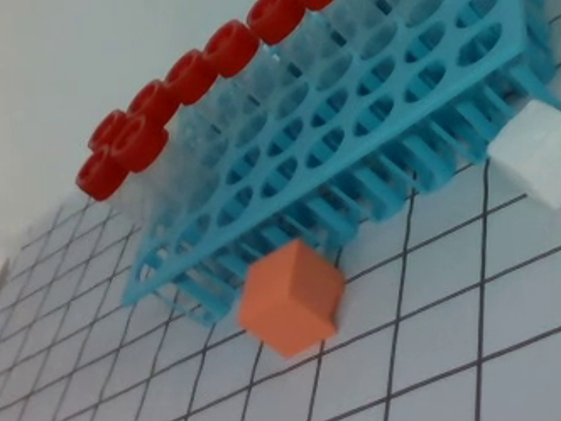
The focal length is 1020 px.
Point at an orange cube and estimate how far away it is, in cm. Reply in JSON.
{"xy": [291, 295], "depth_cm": 44.3}
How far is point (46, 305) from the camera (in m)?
0.740
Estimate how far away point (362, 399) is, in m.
0.417
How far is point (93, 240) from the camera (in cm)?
75.8
